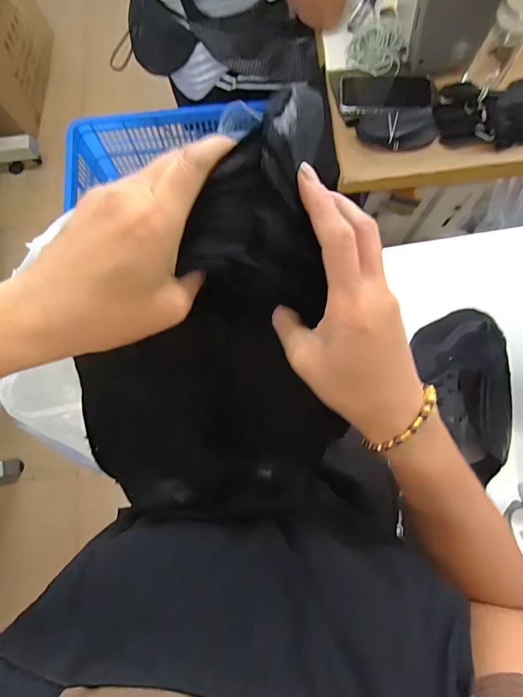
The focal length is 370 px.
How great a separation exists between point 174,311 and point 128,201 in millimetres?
58

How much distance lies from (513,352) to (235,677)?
1.909 ft

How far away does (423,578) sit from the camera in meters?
0.248

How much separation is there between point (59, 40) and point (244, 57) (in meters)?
1.237

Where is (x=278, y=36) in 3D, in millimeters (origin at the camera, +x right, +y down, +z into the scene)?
(40, -741, 884)

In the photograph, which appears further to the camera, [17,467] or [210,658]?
[17,467]

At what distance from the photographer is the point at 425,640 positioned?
0.655 ft

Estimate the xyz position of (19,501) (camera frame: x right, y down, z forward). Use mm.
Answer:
(-801, 507, 1230)

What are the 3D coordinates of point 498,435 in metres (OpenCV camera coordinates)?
(0.327, 0.120, 0.512)

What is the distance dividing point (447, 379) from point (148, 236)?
472mm

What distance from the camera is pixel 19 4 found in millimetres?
1346

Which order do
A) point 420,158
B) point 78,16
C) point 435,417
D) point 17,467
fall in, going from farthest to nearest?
point 78,16 → point 17,467 → point 420,158 → point 435,417

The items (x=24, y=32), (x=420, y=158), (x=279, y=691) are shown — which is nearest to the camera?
(x=279, y=691)

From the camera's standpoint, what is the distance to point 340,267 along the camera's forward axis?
194mm

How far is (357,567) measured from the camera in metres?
0.247

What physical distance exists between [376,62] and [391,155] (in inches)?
7.38

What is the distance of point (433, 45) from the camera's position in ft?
2.141

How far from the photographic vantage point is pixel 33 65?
4.740ft

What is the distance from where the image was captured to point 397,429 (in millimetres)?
223

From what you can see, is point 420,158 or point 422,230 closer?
point 420,158

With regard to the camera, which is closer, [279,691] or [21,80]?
[279,691]

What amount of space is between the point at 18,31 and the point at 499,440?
1.888 metres

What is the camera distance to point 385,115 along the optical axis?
2.099 feet
